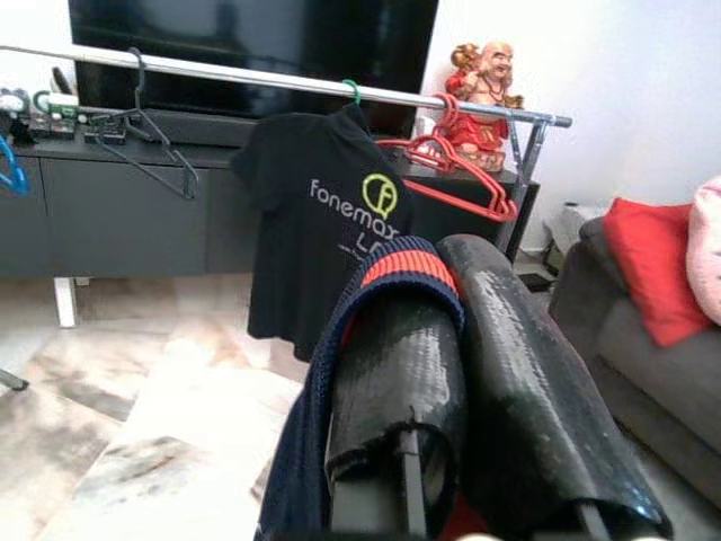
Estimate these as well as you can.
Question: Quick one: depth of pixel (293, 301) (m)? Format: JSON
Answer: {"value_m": 1.030}

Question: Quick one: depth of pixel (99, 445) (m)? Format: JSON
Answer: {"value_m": 1.020}

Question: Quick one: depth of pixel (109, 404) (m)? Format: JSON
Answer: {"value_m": 1.127}

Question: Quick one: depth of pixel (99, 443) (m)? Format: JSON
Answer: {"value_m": 1.026}

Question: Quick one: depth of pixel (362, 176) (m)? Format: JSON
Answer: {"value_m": 0.815}

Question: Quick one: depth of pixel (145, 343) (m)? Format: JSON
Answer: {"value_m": 1.344}

